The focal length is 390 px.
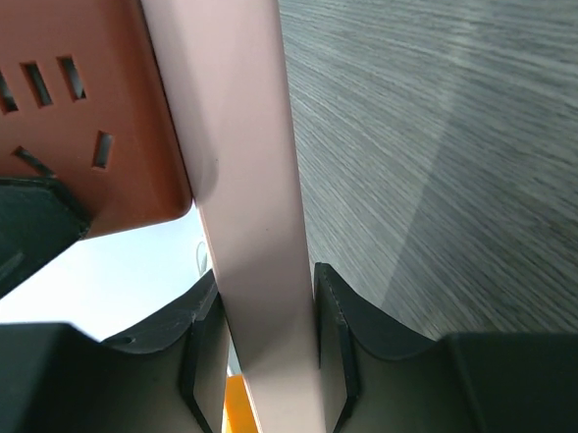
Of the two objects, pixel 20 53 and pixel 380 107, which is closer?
pixel 20 53

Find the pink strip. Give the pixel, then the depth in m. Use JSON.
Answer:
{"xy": [251, 182], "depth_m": 0.097}

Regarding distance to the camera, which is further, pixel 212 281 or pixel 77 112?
pixel 212 281

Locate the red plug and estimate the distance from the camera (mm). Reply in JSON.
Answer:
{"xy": [76, 103], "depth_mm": 74}

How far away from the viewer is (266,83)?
87mm

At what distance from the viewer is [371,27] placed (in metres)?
0.170

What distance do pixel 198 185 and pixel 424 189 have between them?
0.278 feet

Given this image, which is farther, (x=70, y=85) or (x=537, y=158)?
(x=537, y=158)

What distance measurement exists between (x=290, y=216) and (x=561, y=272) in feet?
0.224

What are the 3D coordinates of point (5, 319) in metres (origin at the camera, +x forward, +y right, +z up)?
(0.558, -0.423, -0.154)

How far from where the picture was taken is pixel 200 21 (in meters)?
0.080

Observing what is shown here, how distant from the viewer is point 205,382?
0.089m

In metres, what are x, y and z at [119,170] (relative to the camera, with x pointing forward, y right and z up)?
(0.080, -0.036, 0.010)

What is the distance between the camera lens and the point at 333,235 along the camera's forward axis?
21.2cm

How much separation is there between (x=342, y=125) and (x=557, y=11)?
11.0 centimetres

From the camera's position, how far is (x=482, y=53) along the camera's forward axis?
0.377 feet

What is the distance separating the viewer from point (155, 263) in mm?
589

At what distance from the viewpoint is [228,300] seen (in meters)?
0.112
